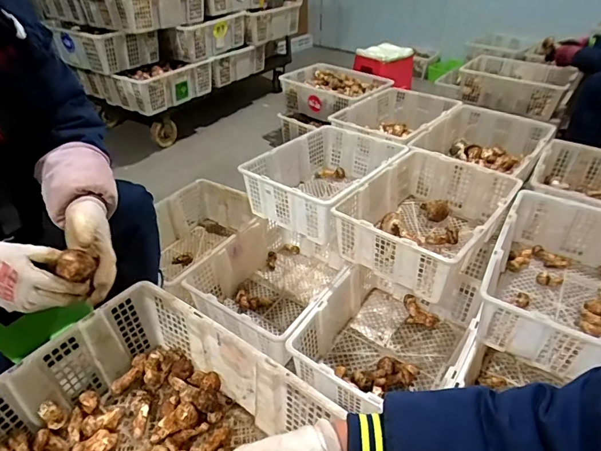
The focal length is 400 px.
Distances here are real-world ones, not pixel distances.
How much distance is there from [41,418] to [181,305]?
0.277 meters

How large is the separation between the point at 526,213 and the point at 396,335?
0.508 metres

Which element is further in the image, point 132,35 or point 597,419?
point 132,35

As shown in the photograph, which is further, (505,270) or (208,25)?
(208,25)

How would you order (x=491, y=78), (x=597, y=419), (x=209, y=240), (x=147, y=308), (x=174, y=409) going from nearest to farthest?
1. (x=597, y=419)
2. (x=174, y=409)
3. (x=147, y=308)
4. (x=209, y=240)
5. (x=491, y=78)

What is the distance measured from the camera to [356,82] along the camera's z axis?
75.56 inches

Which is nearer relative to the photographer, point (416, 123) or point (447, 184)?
point (447, 184)

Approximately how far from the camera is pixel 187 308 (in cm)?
71.0

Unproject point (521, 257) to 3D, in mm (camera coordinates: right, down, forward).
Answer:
(608, 89, 1110)

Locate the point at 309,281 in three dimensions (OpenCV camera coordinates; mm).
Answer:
(31, 183, 1313)

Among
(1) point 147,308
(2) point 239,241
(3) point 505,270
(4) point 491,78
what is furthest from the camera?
(4) point 491,78

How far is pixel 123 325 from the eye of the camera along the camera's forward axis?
0.750m

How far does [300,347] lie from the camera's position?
990 mm

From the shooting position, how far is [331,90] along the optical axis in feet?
5.889

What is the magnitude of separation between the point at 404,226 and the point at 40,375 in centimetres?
95.2

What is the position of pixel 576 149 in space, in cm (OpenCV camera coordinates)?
(98.8, -27.2, 144.7)

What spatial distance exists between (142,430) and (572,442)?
0.628 meters

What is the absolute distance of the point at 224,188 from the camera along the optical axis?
1.441 meters

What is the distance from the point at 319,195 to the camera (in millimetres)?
1491

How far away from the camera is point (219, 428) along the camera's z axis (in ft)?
2.245

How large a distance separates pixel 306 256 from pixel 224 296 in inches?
12.81

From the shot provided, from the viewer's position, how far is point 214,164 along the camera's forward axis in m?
1.925

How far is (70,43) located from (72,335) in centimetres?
149.2
